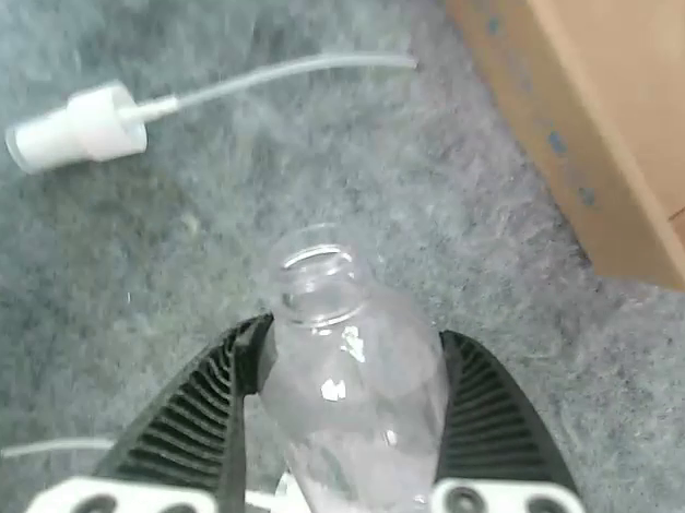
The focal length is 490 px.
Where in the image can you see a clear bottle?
(341, 357)

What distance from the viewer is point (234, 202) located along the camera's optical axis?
0.200 metres

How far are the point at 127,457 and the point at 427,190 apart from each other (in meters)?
0.154

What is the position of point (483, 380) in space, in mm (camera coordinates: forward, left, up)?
(109, -31, -28)

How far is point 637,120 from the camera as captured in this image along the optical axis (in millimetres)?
212

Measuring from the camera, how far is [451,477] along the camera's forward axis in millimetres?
83

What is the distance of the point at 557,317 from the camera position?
0.707 feet

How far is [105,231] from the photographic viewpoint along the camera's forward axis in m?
0.196

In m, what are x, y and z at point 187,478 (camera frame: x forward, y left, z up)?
(0.082, 0.026, -0.037)

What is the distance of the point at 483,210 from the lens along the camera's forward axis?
0.686 ft

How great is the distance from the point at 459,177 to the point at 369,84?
0.175 ft

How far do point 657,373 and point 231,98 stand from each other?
222 mm

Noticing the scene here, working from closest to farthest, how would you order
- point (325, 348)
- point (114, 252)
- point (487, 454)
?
point (487, 454)
point (325, 348)
point (114, 252)

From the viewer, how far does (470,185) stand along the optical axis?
208 mm

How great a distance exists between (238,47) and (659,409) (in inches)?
9.52

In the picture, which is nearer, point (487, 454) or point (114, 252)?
point (487, 454)

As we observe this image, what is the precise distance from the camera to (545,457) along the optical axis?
0.281ft

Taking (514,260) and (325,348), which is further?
(514,260)
